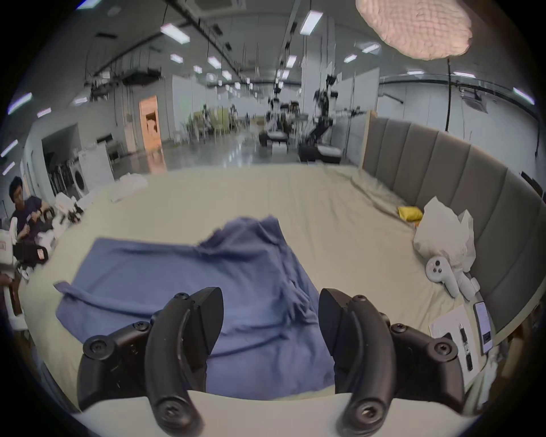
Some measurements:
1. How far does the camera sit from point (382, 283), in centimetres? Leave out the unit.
27.0
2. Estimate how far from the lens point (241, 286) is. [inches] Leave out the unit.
10.9
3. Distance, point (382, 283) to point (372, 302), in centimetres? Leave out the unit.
5.6
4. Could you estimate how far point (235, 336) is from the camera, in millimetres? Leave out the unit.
201
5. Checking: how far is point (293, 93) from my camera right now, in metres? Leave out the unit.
5.041
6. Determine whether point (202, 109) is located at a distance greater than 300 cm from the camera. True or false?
True
